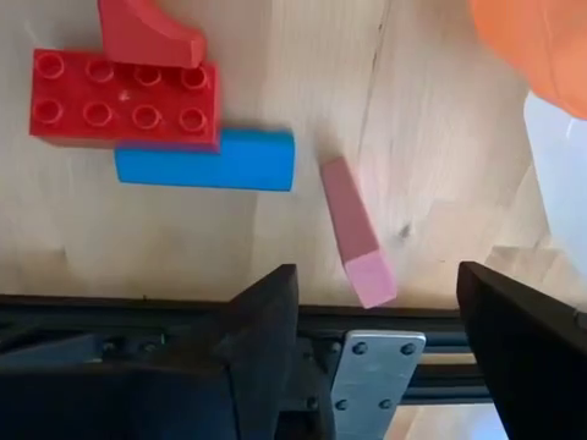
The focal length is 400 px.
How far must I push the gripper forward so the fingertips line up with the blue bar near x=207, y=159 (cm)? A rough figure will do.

7

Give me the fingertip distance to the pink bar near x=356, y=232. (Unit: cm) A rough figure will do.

4

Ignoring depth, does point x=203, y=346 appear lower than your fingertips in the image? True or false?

true

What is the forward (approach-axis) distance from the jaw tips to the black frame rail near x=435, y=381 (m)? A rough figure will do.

0.13

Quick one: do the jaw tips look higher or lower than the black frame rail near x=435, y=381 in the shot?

higher

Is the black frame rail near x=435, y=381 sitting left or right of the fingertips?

right

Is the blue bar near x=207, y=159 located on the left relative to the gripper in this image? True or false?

true

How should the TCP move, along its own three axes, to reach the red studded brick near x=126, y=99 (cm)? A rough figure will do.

left by 9, up by 5, forward by 5

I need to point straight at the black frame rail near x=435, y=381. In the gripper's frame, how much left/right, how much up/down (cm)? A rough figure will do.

right by 6, down by 15

